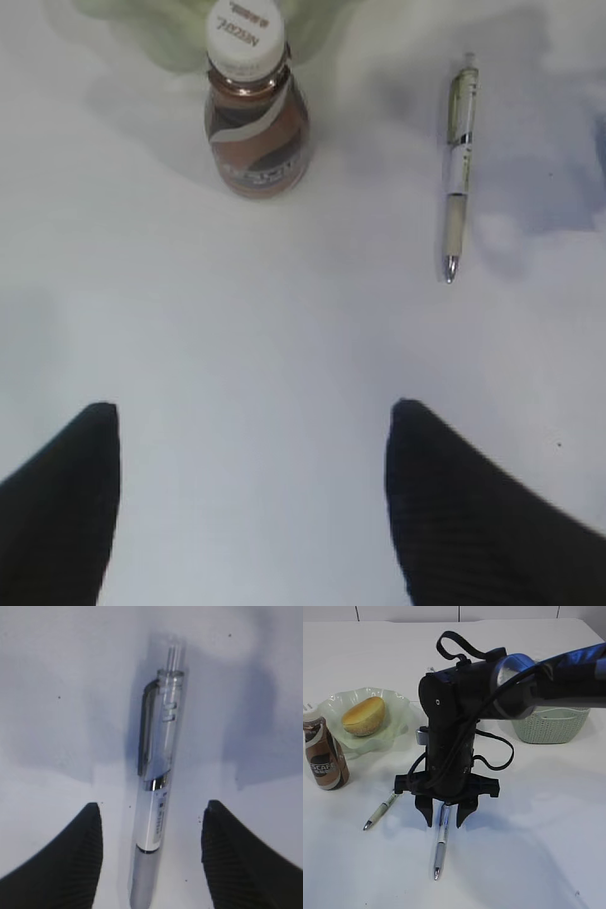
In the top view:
Operator: Fingertips to the coffee bottle at (258,109), what's the distance? No need to be exact.
Robot: Approx. 20 cm.
